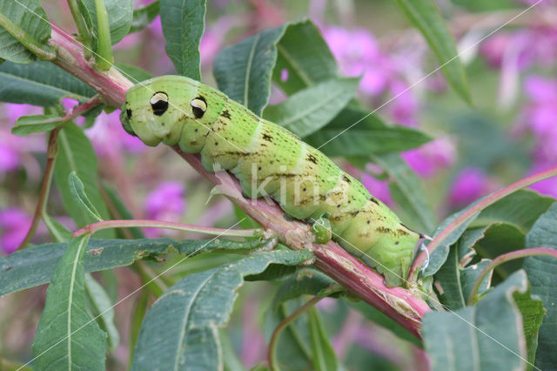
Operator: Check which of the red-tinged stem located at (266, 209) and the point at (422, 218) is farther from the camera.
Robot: the point at (422, 218)
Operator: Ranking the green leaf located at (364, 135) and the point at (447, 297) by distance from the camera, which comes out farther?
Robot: the green leaf located at (364, 135)
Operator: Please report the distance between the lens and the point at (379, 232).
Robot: 0.17 metres
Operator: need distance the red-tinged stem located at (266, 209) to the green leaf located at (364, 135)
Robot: 0.06 metres
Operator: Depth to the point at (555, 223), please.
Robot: 0.17 metres
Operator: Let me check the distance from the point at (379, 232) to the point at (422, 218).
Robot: 0.05 metres
